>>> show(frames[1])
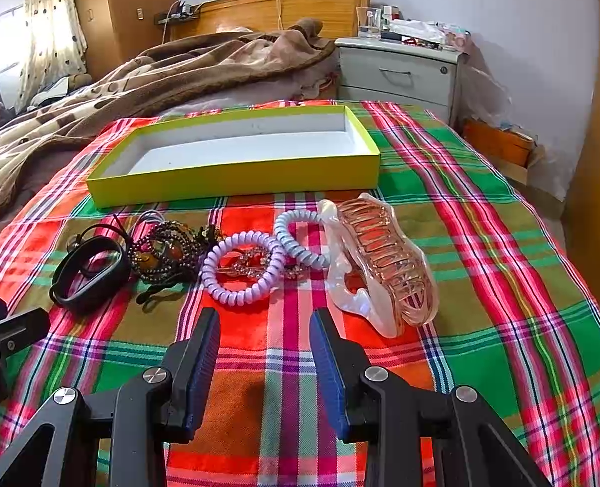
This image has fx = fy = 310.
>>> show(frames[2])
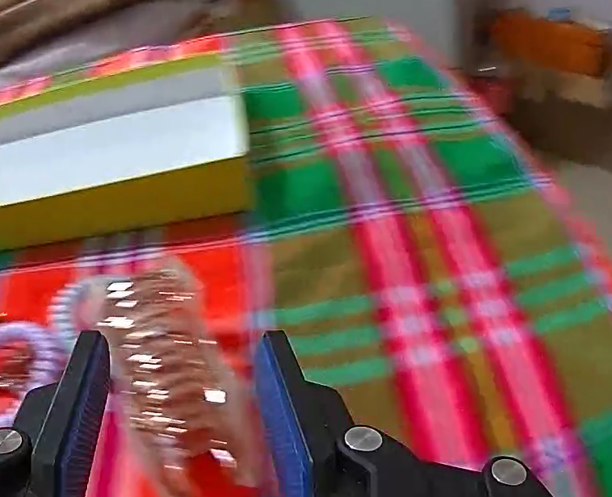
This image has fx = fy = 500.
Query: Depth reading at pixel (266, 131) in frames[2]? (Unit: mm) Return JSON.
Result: {"answer_mm": 317}
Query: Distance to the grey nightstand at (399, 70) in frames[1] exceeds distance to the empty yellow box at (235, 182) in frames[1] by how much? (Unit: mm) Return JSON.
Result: {"answer_mm": 550}
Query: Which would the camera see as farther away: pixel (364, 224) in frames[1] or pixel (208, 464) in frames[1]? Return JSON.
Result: {"answer": "pixel (364, 224) in frames[1]"}
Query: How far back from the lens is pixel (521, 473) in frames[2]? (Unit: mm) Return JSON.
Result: {"answer_mm": 75}
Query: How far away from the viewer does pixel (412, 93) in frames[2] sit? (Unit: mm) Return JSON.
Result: {"answer_mm": 333}
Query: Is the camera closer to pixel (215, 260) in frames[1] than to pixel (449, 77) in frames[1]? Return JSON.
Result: {"answer": true}
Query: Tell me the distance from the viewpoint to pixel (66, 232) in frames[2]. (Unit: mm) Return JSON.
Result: {"answer_mm": 244}
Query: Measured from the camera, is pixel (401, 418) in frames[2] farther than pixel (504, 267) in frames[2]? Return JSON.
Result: {"answer": false}
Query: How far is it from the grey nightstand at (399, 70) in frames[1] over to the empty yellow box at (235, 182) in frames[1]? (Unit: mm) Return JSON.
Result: {"answer_mm": 818}
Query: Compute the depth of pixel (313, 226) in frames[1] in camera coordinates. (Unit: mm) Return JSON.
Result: {"answer_mm": 232}
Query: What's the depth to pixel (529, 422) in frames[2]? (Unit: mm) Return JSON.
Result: {"answer_mm": 164}
